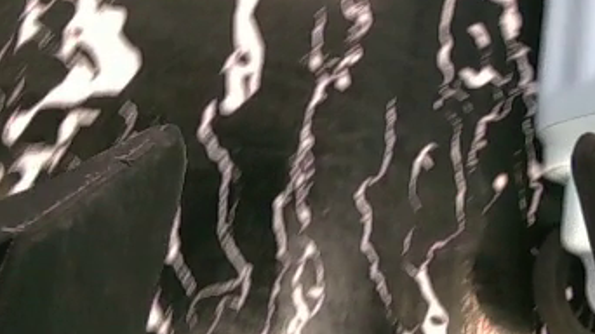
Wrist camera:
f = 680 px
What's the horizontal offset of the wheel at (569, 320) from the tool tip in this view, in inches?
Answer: right: 3.0
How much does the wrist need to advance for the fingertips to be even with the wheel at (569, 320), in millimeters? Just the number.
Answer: 20
